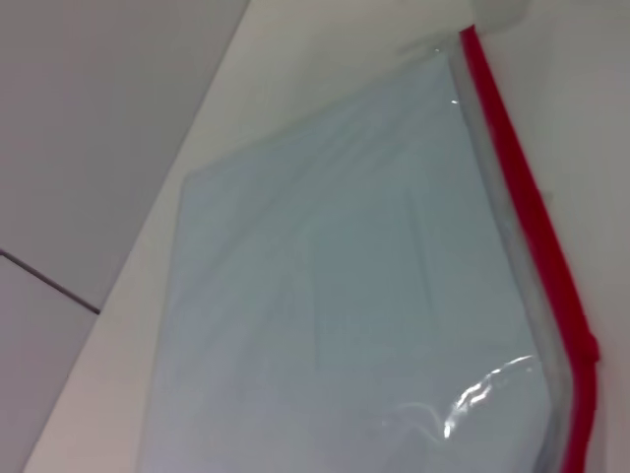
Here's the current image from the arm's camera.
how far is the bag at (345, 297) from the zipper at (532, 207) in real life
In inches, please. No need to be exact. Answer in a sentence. The estimated distance from the bag at (345, 297) to the zipper at (532, 207) is 4 inches.
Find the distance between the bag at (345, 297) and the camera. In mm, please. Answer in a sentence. The distance from the camera to the bag at (345, 297) is 324 millimeters.
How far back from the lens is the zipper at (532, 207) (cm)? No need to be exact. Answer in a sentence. In camera coordinates, the zipper at (532, 207) has a depth of 29 centimeters.
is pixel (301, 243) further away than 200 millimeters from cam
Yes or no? yes
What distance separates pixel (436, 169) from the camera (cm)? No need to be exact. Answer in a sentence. The estimated depth of pixel (436, 169) from the camera is 34 centimeters.
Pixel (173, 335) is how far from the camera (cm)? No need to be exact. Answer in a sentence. From the viewpoint of this photo, pixel (173, 335) is 39 centimeters away.
